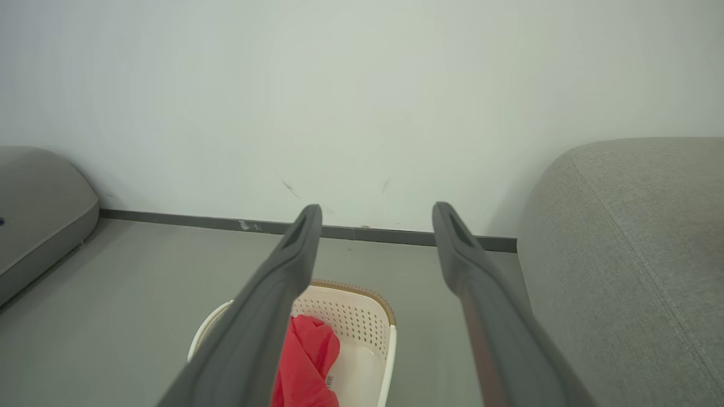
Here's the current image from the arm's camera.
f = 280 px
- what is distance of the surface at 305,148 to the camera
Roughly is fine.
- approx. 25 inches
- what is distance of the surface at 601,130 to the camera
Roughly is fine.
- approx. 18 inches
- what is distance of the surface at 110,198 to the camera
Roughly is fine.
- approx. 38 inches
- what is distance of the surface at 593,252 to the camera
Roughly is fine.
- approx. 12 inches
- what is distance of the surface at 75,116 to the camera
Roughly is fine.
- approx. 29 inches
